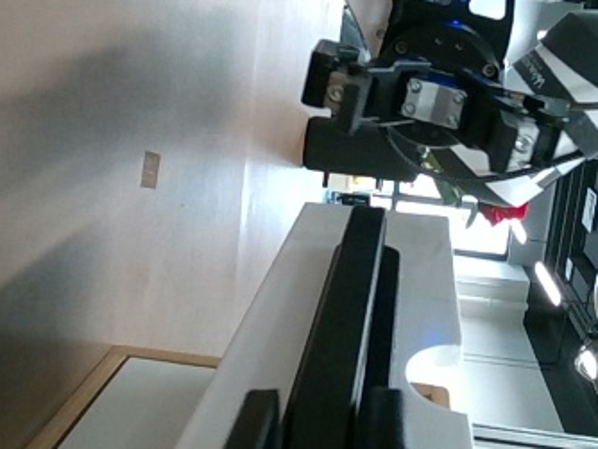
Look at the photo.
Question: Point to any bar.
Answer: 350,321

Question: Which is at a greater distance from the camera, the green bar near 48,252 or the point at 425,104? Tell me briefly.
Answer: This image doesn't seem to have a green bar in it.

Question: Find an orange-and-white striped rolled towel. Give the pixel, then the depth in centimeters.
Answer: I'd need a view that shows the orange-and-white striped rolled towel, and this one doesn't.

